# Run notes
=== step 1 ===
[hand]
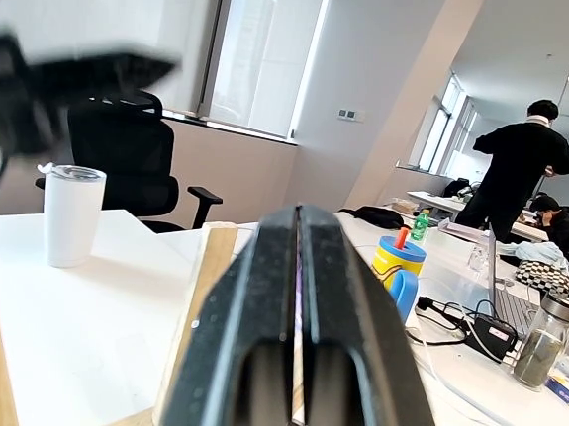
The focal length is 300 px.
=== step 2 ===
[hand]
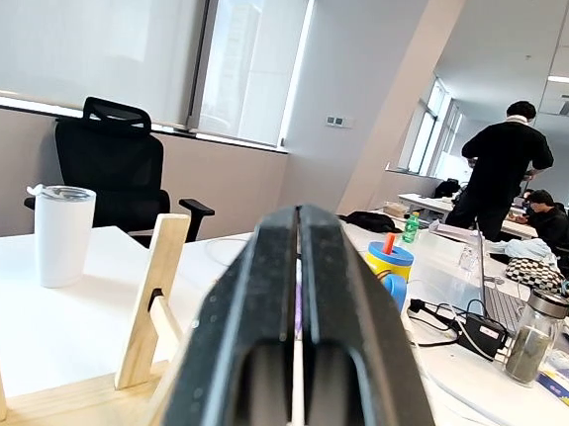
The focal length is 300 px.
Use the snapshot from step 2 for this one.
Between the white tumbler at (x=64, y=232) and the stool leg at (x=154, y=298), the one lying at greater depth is the white tumbler.
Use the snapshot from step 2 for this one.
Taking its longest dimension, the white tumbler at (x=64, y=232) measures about 7.2 inches.
